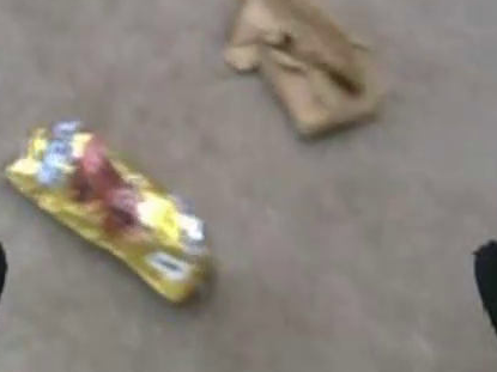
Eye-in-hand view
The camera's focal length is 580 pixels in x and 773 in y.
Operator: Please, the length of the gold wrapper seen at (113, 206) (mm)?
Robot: Maybe 187 millimetres.
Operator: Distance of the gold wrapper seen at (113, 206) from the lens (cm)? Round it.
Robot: Roughly 48 centimetres from the viewpoint.
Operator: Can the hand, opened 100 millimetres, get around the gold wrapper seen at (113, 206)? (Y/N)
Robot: Y.
